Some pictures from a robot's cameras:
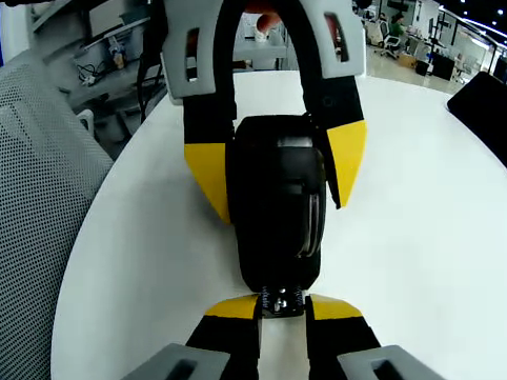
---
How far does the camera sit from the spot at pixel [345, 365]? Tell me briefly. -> About 0.047 meters from the camera.
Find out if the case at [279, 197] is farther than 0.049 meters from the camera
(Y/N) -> Y
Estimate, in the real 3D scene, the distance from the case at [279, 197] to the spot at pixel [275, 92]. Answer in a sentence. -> They're about 0.294 meters apart.
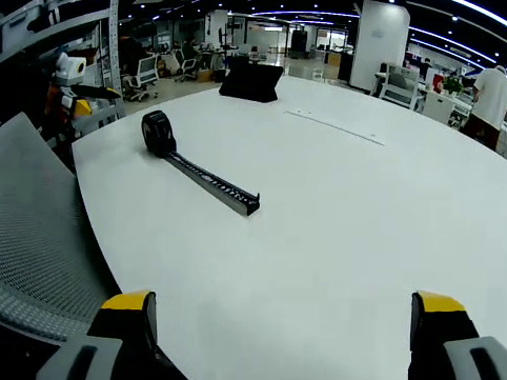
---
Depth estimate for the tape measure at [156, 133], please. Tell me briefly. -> 0.402 meters.
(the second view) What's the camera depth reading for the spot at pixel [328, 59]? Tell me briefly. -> Around 4.845 meters.
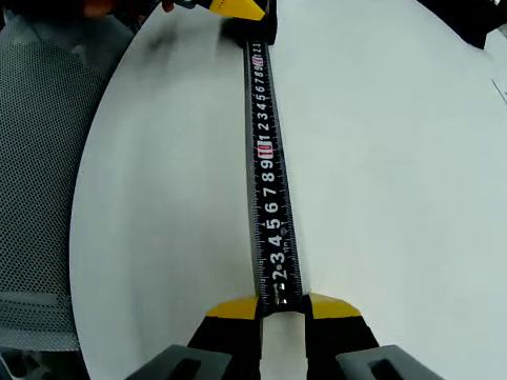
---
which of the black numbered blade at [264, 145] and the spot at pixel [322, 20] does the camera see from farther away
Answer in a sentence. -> My answer is the spot at pixel [322, 20].
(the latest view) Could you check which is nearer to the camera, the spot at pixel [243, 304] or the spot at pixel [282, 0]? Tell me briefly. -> Looks like the spot at pixel [243, 304].
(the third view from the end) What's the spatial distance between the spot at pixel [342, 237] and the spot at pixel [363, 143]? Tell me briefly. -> Close to 0.077 meters.
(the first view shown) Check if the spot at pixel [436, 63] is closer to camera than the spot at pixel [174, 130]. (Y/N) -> N
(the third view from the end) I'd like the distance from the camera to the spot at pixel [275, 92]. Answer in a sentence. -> It's 0.337 meters away.
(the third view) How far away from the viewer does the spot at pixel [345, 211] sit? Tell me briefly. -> About 0.136 meters.
